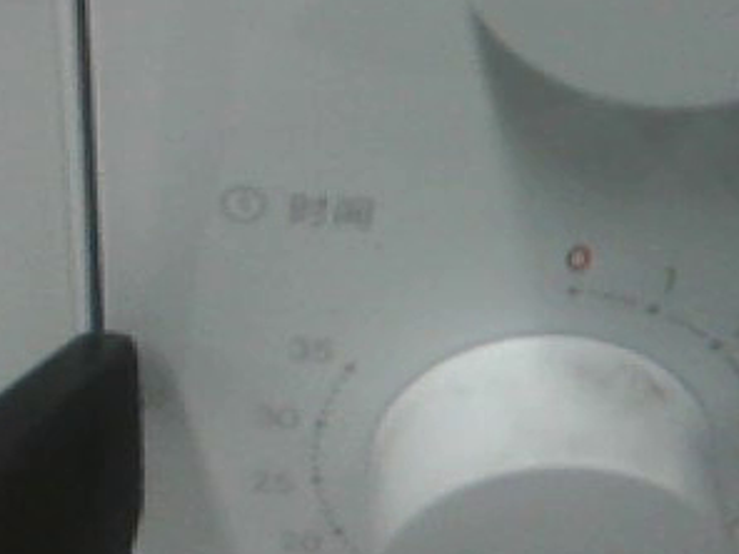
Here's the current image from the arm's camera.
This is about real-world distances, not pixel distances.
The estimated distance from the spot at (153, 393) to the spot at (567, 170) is 0.051 m.
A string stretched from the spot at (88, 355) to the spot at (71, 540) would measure 0.018 m.
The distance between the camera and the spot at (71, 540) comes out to 0.112 m.
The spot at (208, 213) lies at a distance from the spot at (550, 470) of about 0.040 m.
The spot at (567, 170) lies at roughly 0.115 m from the camera.
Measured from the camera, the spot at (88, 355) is 0.122 m away.
